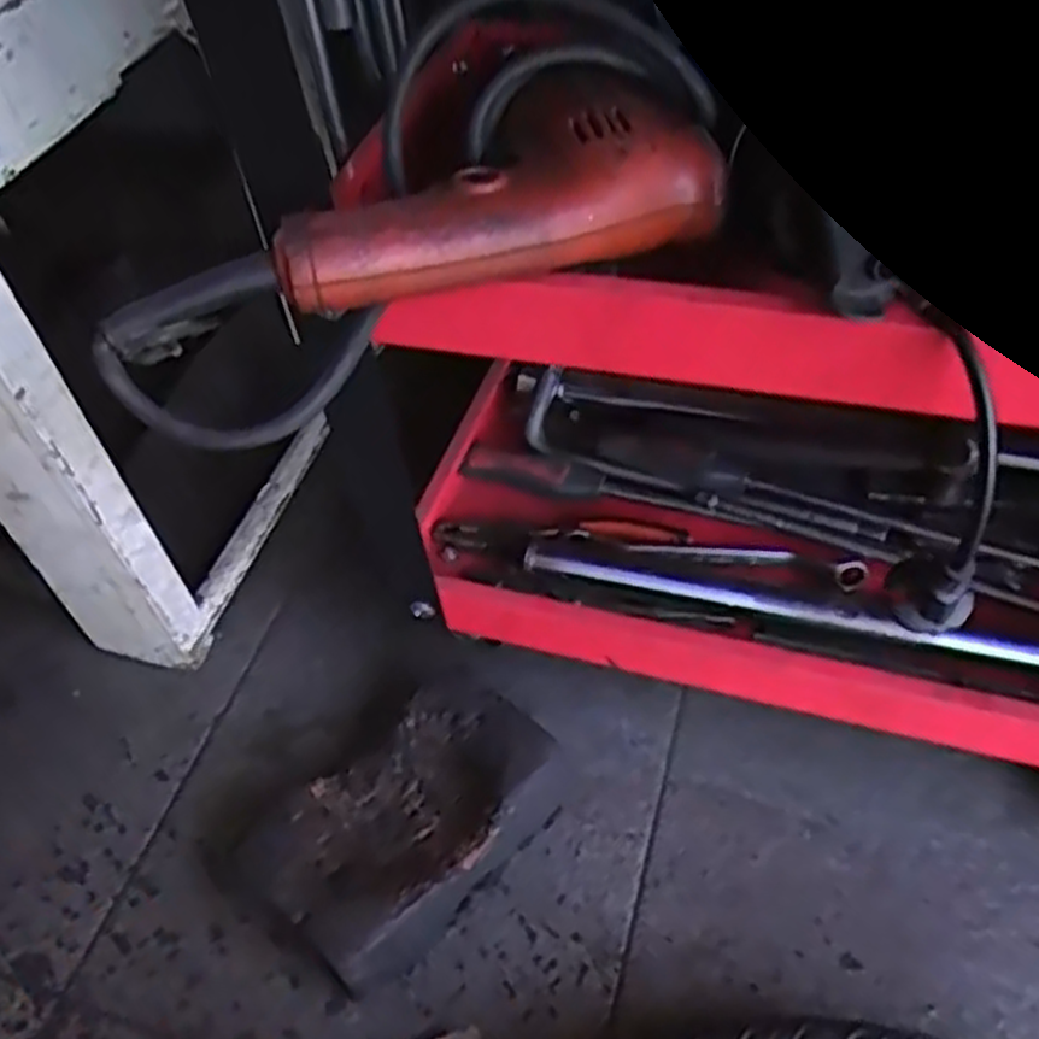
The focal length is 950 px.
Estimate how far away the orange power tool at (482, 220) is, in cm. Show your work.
Edges: (274, 240), (719, 149)
Physical span parallel to the image plane ≈ 18.4 cm
Apparent span = √((719 − 274)² + (240 − 149)²) = 454 px
Depth = focal length × physical span / apparent span = 950 × 18.4 / 454 = 38.5 cm
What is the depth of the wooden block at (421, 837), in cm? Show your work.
Edges: (296, 932), (520, 709)
Physical span parallel to the image plane ≈ 18.6 cm
Apparent span = √((520 − 296)² + (932 − 709)²) = 316 px
Depth = focal length × physical span / apparent span = 950 × 18.6 / 316 = 55.9 cm
